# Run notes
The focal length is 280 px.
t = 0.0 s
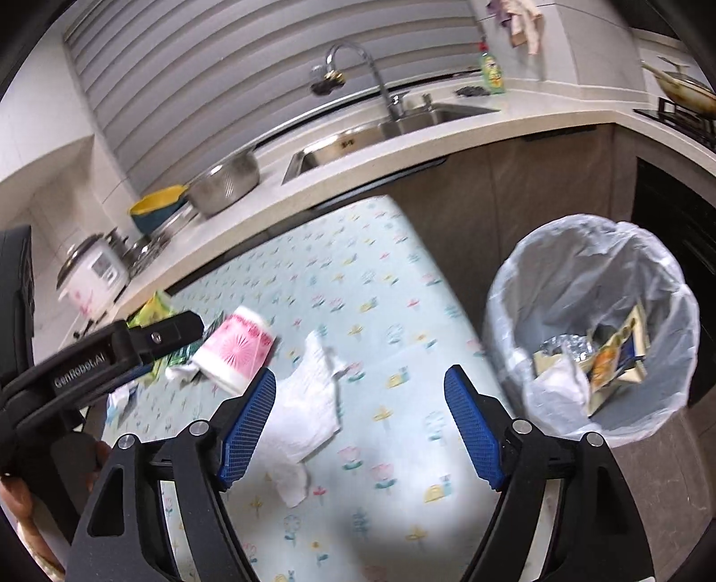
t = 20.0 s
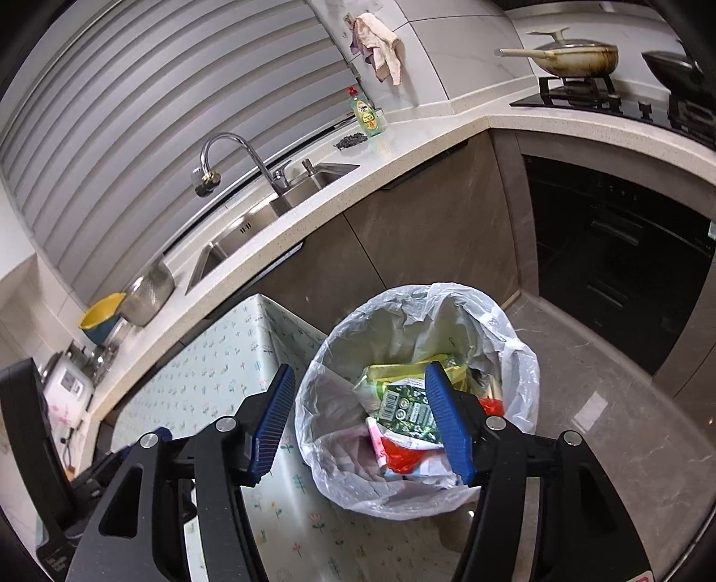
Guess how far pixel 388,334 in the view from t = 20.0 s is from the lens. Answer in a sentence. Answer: The camera is separated from pixel 388,334 in the view from t = 20.0 s by 14.6 in.
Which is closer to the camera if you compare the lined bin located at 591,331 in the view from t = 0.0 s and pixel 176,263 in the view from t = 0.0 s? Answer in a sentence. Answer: Between the lined bin located at 591,331 in the view from t = 0.0 s and pixel 176,263 in the view from t = 0.0 s, the one closer to the camera is the lined bin located at 591,331 in the view from t = 0.0 s.
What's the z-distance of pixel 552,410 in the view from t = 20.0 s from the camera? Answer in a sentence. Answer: From where the picture was taken, pixel 552,410 in the view from t = 20.0 s is about 28.3 in away.
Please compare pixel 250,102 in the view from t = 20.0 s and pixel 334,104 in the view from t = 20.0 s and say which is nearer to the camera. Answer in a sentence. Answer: Comparing how far pixel 250,102 in the view from t = 20.0 s and pixel 334,104 in the view from t = 20.0 s are from the camera, the nearer is pixel 250,102 in the view from t = 20.0 s.
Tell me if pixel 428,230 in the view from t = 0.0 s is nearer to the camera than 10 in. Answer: nope
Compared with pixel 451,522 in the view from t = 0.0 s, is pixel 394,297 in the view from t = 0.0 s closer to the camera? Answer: nope
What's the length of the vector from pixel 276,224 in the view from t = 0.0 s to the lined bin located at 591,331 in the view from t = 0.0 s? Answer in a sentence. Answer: The straight-line distance between pixel 276,224 in the view from t = 0.0 s and the lined bin located at 591,331 in the view from t = 0.0 s is 24.3 in.
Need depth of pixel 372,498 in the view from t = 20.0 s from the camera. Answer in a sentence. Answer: The distance from the camera to pixel 372,498 in the view from t = 20.0 s comes out to 8.1 in.
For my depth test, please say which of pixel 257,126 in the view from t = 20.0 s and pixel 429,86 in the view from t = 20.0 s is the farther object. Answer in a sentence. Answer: Between pixel 257,126 in the view from t = 20.0 s and pixel 429,86 in the view from t = 20.0 s, the one lying at greater depth is pixel 257,126 in the view from t = 20.0 s.
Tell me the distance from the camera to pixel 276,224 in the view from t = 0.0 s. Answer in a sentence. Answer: As far as I can tell, pixel 276,224 in the view from t = 0.0 s is 21.0 in from the camera.
